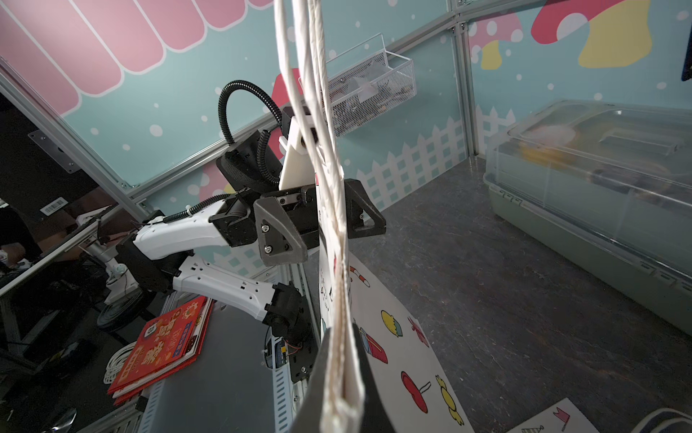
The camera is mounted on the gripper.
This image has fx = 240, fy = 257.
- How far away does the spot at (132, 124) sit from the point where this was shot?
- 58.8cm
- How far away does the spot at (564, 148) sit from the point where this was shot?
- 42.5cm
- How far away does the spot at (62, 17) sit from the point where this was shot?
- 48.4cm
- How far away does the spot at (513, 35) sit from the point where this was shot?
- 59.7cm
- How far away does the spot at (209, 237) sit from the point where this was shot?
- 39.6cm
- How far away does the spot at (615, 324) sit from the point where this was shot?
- 39.3cm
